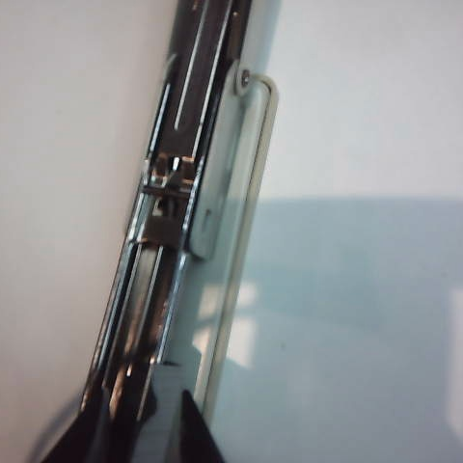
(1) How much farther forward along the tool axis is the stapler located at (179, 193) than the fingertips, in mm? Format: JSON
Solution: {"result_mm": 35}
